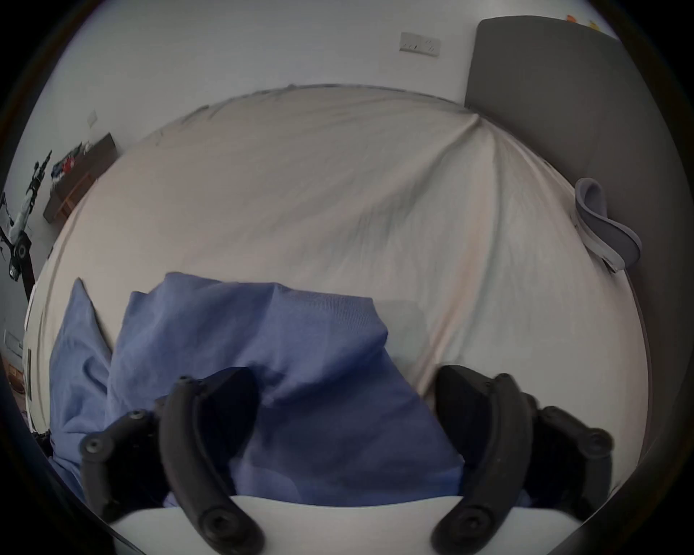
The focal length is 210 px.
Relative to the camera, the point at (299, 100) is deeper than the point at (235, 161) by 0.225 meters.
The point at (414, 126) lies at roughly 0.280 meters from the camera.
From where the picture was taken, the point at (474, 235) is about 0.139 meters away.
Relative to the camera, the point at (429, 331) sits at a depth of 0.102 meters.
